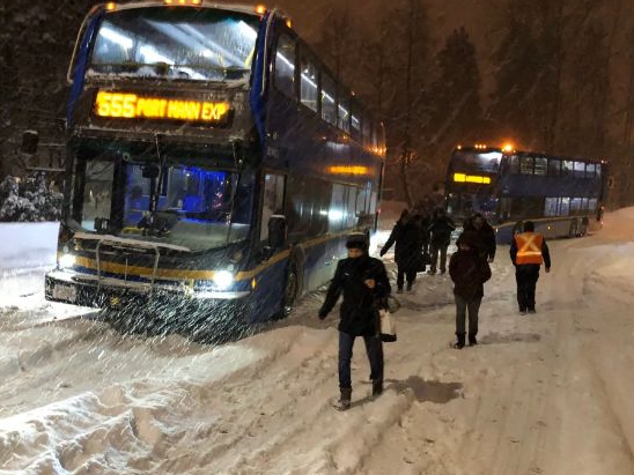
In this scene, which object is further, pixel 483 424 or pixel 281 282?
pixel 281 282

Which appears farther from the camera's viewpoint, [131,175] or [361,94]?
[361,94]

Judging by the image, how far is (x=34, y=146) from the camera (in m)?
9.45

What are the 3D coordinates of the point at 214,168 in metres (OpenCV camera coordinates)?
(-1.37, -0.93, 8.92)

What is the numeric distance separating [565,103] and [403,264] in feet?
158

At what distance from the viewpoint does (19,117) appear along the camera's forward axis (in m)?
22.8

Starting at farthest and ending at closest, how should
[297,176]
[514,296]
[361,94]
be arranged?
[361,94] > [514,296] > [297,176]

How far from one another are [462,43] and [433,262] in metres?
52.6

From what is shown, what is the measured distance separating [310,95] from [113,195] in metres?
3.83

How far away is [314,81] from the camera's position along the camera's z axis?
452 inches

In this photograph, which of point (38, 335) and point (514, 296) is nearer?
point (38, 335)

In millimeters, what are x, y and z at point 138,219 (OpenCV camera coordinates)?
(-2479, -257, 9246)

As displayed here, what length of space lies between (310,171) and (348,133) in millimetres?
3466

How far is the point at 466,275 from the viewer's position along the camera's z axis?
9.05m

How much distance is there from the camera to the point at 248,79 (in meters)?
8.87

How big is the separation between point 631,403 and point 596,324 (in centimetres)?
428

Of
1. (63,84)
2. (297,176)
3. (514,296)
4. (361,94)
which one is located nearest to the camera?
(297,176)

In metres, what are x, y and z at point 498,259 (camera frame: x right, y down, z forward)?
(5.75, 0.70, 21.43)

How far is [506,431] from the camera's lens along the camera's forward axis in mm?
6141

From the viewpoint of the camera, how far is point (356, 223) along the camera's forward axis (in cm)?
1664

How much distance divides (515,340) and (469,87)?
56.2 meters

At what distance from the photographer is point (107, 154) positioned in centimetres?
911

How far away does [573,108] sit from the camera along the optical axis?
189 ft
